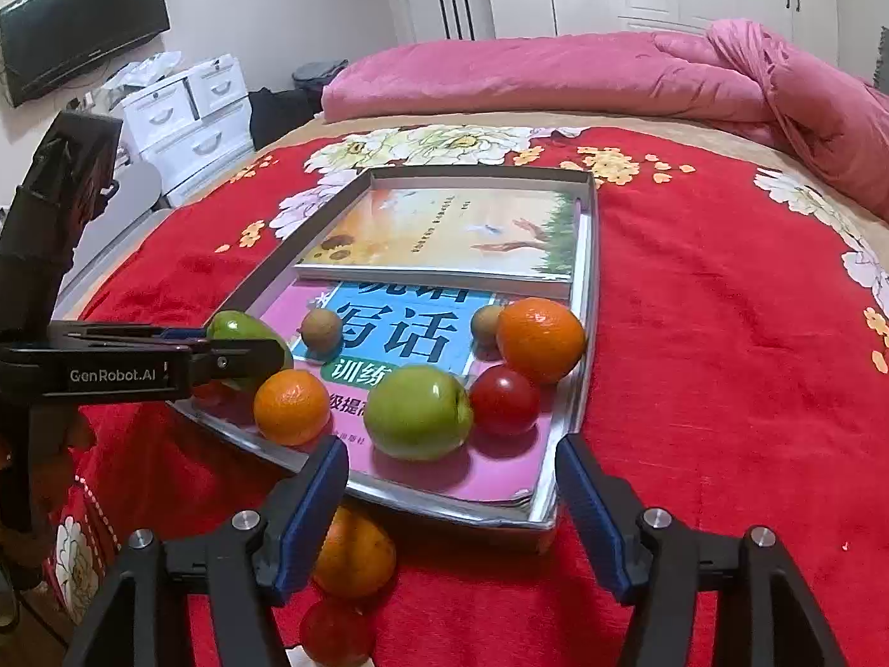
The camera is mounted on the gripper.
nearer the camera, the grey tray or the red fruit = The red fruit.
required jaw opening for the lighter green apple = 4.4cm.
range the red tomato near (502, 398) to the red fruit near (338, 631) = 11.6cm.
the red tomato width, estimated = 3.2cm.
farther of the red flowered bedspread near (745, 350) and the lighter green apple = The red flowered bedspread.
